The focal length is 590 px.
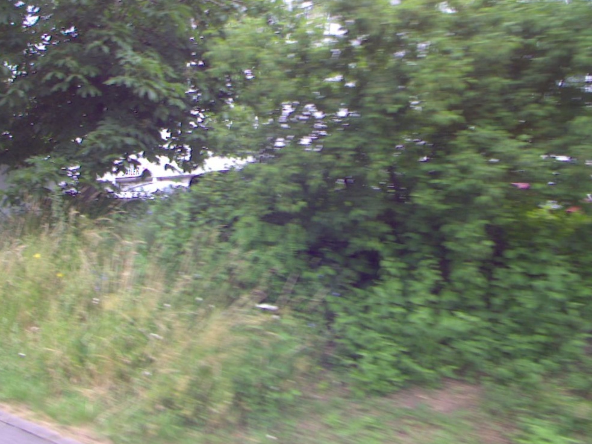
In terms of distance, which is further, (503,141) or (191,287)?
(191,287)

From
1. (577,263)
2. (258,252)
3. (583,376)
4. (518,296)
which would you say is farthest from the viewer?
(577,263)

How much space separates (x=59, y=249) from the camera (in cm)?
733

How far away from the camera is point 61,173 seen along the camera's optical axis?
8.09 metres

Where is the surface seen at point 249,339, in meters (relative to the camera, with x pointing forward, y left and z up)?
(4.73, 0.38, -0.91)

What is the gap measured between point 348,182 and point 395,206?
0.62 metres

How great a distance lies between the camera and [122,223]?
7.68 m

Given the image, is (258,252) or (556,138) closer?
(556,138)

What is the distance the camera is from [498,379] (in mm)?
5250

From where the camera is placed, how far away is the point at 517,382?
497cm

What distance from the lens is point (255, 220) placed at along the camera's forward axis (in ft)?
19.5

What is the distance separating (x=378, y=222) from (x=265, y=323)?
197 cm

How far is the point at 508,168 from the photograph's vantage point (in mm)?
5421

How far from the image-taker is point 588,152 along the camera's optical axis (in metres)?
4.86

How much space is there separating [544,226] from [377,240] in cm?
180

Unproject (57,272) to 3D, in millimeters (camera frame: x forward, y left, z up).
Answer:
(7152, 2980, -598)

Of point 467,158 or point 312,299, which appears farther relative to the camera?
point 312,299

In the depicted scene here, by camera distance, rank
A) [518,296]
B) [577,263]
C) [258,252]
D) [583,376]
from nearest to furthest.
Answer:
[583,376] < [518,296] < [258,252] < [577,263]

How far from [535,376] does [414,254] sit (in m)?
1.94

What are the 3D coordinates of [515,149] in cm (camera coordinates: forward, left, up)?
(502, -174, 55)

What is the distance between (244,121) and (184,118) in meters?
2.58

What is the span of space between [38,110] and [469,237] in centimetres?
843

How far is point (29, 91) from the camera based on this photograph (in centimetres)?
868
